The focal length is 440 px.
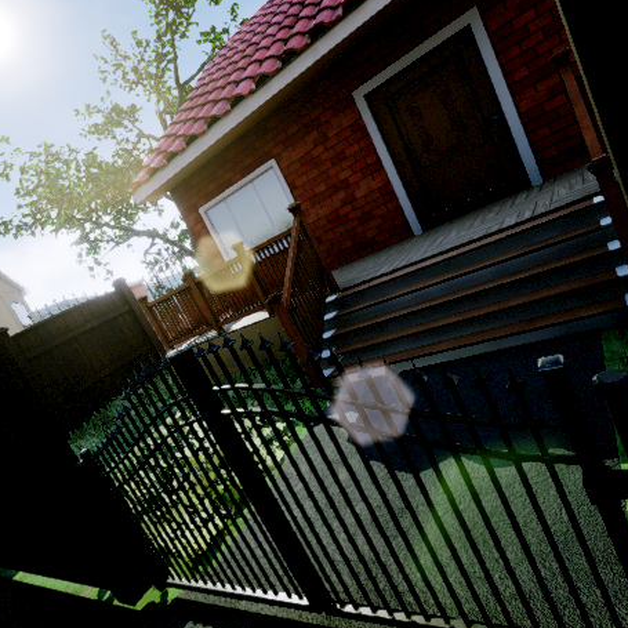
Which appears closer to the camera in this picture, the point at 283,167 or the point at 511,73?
the point at 511,73

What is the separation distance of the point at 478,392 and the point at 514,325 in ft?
2.72

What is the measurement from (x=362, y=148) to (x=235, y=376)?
3.94 meters

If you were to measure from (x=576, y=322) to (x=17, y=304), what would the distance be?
30740 millimetres

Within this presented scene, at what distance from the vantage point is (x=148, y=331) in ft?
33.4

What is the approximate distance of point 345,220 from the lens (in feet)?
23.6

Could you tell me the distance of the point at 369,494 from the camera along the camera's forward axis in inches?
111

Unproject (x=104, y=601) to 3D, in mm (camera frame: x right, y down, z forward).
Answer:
(-1553, 2117, 3119)

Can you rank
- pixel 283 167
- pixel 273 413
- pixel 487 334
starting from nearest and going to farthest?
pixel 273 413, pixel 487 334, pixel 283 167

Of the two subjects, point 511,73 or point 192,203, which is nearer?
point 511,73

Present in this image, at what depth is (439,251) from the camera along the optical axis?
471cm

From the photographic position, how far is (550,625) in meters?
1.68

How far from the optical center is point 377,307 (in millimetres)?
4829

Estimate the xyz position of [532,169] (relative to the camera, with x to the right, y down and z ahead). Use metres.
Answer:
(2.72, -1.82, 5.79)

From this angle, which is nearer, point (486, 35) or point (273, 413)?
point (273, 413)

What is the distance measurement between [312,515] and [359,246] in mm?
5060

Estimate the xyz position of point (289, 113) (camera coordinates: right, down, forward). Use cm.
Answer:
(-41, -311, 693)

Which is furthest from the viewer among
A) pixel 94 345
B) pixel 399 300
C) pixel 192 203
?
pixel 94 345

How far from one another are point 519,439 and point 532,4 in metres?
5.08

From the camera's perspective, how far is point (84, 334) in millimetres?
9043

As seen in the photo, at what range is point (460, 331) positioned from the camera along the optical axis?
4.09m

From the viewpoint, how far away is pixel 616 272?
3467mm

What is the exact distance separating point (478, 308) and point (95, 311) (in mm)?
8198
